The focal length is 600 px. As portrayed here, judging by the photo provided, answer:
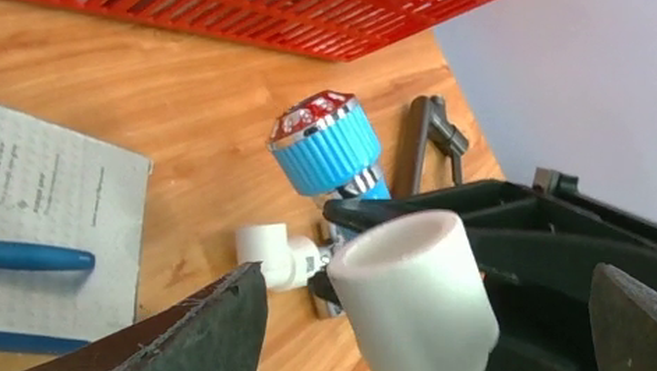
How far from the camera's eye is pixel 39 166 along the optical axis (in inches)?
13.17

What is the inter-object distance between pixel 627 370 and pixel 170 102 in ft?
1.280

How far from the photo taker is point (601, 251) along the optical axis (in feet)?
0.562

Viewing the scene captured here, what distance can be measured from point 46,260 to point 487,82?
0.655 m

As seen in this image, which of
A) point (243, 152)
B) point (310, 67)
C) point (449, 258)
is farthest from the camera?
point (310, 67)

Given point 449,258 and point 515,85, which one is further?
point 515,85

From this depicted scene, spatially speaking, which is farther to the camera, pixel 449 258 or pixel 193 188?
pixel 193 188

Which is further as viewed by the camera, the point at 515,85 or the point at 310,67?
the point at 515,85

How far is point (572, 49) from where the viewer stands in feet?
2.474

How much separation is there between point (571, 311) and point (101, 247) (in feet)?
0.810

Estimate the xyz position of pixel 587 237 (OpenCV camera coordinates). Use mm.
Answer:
(81, 16, 178)

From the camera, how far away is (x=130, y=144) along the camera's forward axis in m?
0.414

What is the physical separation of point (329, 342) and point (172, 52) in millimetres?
246

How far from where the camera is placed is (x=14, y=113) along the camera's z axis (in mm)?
335

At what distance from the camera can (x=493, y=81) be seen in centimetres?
82.7

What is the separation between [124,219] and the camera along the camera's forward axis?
0.356 m

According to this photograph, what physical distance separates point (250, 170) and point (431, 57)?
0.378m

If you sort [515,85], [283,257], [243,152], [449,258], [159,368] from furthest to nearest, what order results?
[515,85] → [243,152] → [283,257] → [449,258] → [159,368]

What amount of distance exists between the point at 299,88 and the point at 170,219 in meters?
0.195

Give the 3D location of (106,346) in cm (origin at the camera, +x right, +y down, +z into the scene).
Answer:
(-3.3, 2.5, 9.7)

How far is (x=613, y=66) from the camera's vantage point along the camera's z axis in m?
0.731

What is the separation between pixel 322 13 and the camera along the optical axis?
474mm

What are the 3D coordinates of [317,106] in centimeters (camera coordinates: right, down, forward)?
(-0.3, -2.8, 22.0)
